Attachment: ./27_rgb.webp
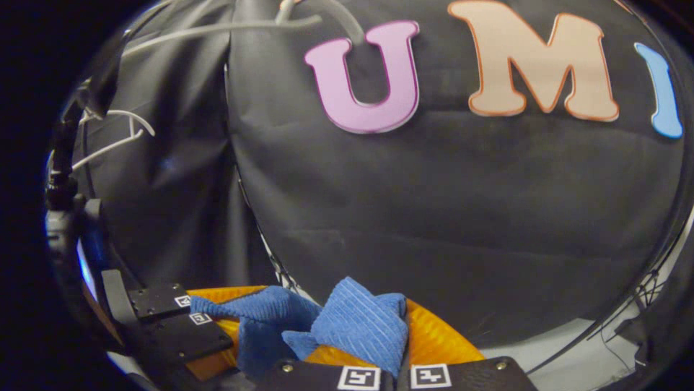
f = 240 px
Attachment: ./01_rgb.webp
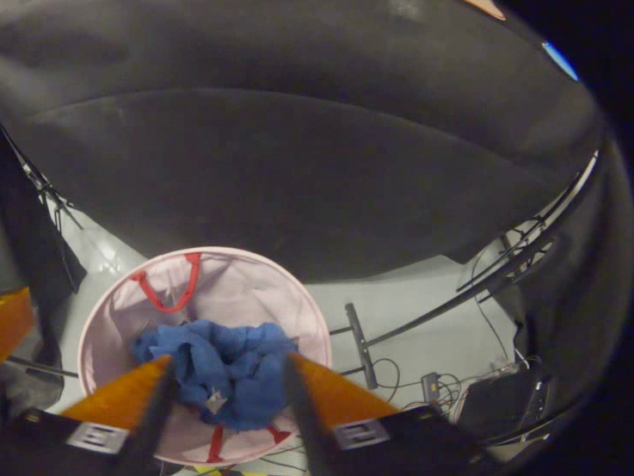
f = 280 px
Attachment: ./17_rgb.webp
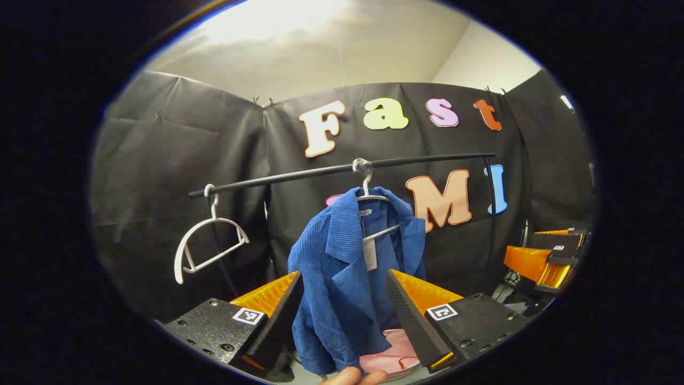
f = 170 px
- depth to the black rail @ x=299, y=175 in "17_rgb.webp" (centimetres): 32.4
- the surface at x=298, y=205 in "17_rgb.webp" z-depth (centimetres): 79.1
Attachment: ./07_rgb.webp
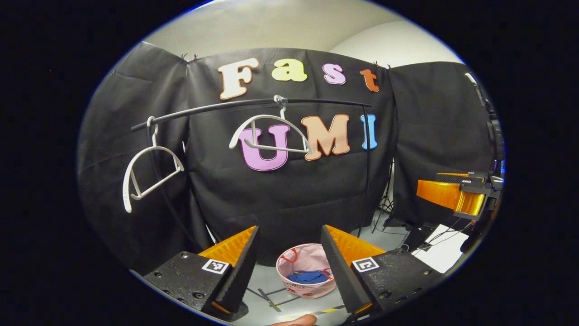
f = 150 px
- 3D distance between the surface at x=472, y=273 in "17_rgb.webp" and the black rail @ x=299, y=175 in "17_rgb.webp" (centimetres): 96.6
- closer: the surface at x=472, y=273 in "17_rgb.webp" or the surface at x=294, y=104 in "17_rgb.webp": surface at x=472, y=273 in "17_rgb.webp"
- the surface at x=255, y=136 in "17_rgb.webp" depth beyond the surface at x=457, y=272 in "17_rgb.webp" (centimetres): 14.0
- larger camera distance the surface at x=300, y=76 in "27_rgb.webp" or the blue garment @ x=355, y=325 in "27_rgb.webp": surface at x=300, y=76 in "27_rgb.webp"
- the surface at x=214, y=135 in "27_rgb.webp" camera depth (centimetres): 64.7
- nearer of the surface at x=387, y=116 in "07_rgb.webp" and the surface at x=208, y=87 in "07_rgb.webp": surface at x=208, y=87 in "07_rgb.webp"
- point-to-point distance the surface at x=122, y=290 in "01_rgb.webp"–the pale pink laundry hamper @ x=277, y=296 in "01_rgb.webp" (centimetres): 28.0
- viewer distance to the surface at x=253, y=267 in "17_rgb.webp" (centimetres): 62.5
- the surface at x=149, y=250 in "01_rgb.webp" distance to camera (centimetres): 73.5
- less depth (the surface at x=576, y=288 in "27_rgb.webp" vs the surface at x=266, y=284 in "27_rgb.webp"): surface at x=576, y=288 in "27_rgb.webp"
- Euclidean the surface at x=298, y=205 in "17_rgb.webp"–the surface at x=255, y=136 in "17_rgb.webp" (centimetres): 49.5
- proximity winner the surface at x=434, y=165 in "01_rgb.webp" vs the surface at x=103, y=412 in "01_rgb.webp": surface at x=103, y=412 in "01_rgb.webp"
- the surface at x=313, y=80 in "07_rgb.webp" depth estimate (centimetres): 77.1
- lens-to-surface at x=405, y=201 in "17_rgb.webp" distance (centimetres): 71.0
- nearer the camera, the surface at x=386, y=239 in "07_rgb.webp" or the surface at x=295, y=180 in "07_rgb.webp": surface at x=295, y=180 in "07_rgb.webp"
